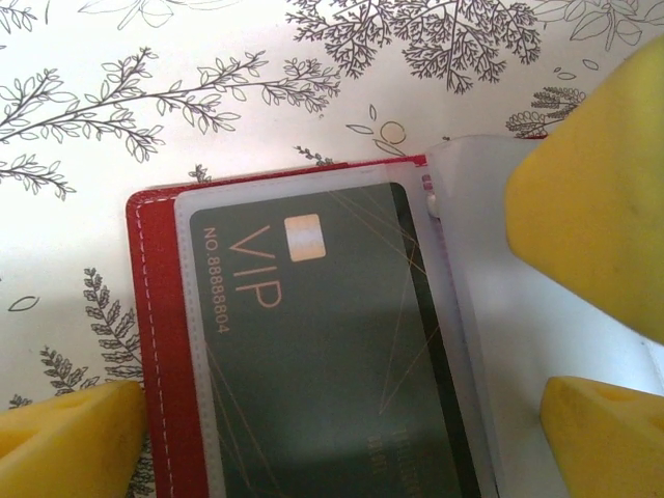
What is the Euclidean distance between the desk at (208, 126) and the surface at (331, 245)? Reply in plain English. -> Estimated: 50 millimetres.
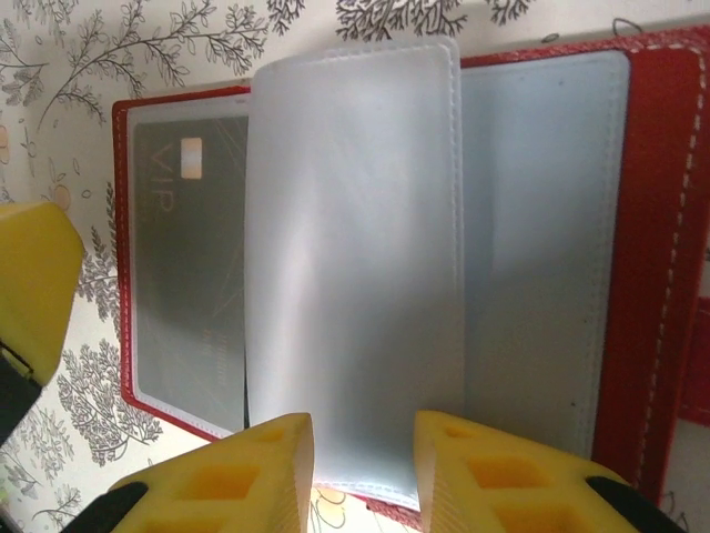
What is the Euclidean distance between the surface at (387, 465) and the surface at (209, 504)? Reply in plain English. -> Estimated: 48 millimetres.
